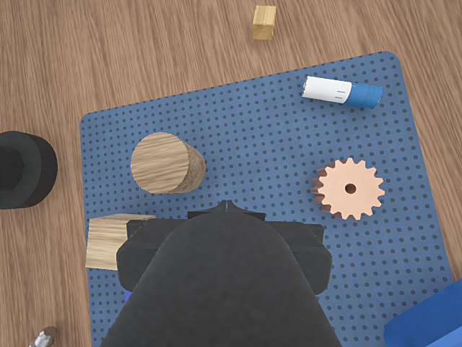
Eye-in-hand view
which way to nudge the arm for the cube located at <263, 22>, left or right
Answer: right
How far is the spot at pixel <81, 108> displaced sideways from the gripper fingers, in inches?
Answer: left: 6.9
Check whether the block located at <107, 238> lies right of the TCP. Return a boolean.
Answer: false
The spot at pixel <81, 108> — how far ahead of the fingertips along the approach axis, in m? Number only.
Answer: 0.090
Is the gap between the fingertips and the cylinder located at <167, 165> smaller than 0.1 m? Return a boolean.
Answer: true
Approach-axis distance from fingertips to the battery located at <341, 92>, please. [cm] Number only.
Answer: 3.0
